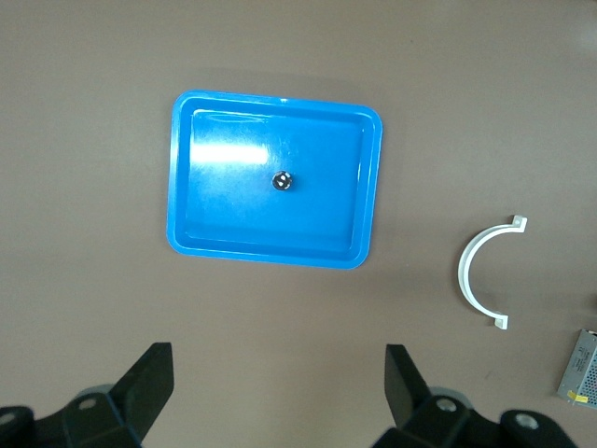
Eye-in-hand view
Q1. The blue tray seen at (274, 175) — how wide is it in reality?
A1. 33.5 centimetres

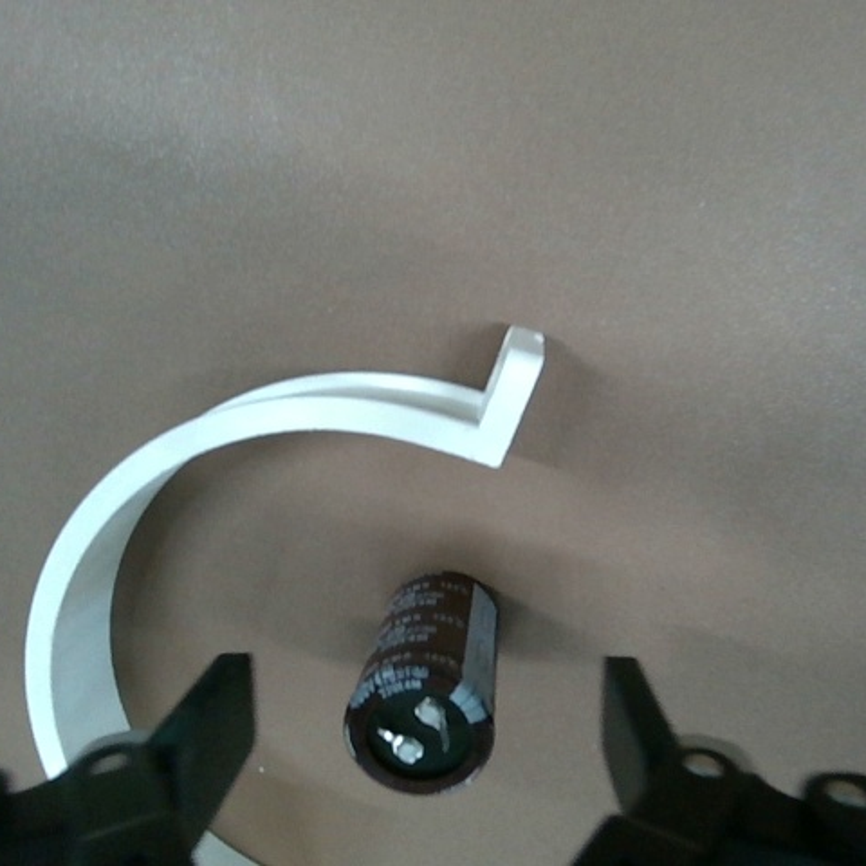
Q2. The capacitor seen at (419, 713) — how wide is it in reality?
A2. 2.7 centimetres

